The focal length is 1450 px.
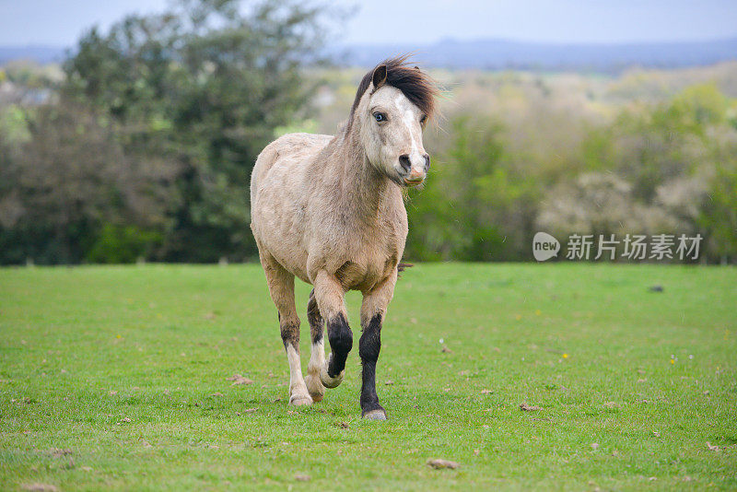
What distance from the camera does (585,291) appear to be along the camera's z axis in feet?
149

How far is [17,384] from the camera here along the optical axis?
1766 cm

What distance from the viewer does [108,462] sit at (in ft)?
34.9

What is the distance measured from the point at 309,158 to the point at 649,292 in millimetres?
29781

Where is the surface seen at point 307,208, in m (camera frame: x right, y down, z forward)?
(-0.64, -0.39, 15.27)

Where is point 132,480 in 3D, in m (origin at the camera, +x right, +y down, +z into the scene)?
(-1.59, 1.57, 9.75)

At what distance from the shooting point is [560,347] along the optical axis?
25.6 m

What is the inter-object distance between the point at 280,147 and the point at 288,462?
8.67m

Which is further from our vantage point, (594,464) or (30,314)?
(30,314)

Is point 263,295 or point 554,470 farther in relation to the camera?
point 263,295

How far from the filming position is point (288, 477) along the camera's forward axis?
9992mm

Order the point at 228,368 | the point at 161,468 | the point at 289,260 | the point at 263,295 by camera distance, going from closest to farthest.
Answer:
the point at 161,468 < the point at 289,260 < the point at 228,368 < the point at 263,295

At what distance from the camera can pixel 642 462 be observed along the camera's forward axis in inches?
446

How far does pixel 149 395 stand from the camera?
16.5 metres

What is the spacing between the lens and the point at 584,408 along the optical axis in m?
15.6

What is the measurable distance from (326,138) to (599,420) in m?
6.30

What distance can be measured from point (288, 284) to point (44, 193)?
192 ft

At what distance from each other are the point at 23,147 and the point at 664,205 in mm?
34177

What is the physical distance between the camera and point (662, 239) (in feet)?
224

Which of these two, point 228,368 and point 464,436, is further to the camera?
point 228,368

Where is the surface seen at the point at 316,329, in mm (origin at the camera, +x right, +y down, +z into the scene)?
(-614, 983, 17125)

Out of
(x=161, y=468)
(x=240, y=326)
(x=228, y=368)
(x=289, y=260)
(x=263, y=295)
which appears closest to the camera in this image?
(x=161, y=468)

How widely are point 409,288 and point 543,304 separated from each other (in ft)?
25.1
